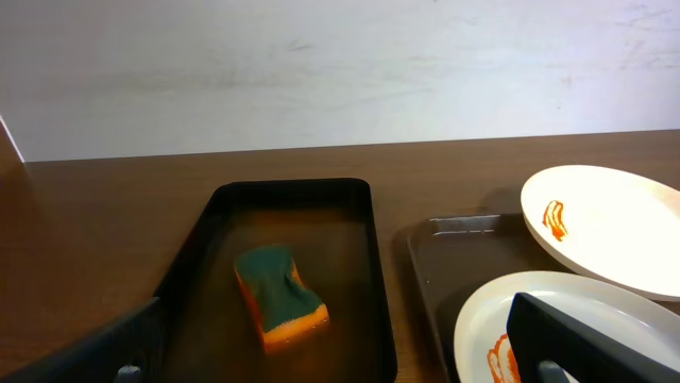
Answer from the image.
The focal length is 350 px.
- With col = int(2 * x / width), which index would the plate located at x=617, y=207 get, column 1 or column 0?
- column 1
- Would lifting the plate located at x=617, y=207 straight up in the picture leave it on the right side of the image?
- yes
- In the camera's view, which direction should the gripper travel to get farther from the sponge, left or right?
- right
